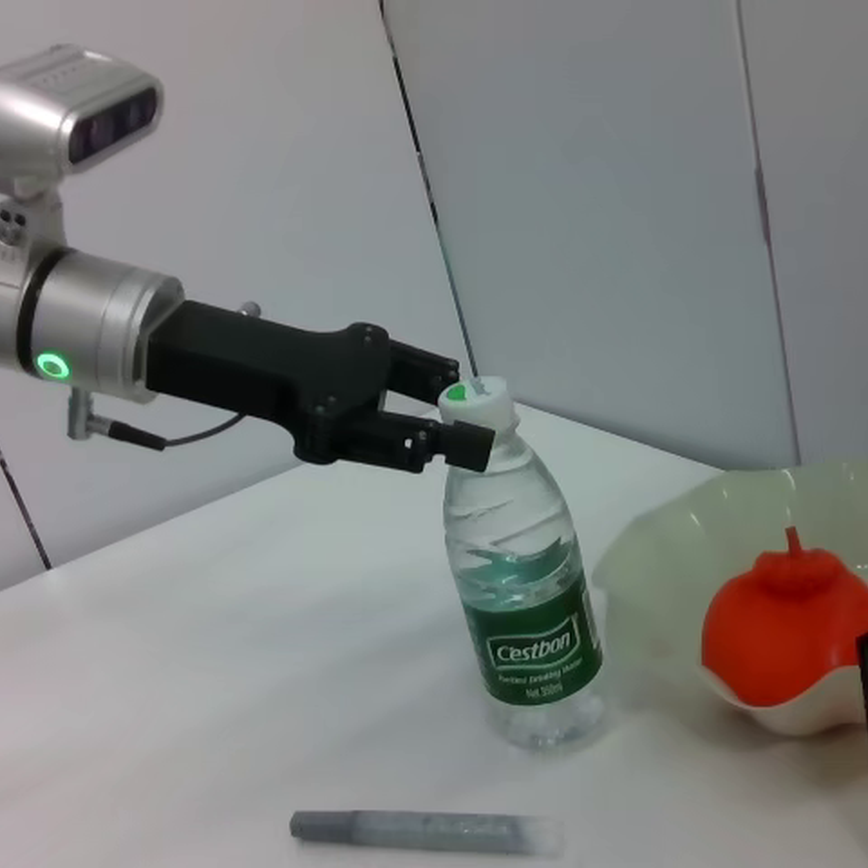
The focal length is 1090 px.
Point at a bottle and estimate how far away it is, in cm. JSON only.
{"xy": [521, 606], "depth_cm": 48.2}
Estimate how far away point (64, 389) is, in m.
0.864
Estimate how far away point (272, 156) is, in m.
0.908
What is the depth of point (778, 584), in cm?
50.0
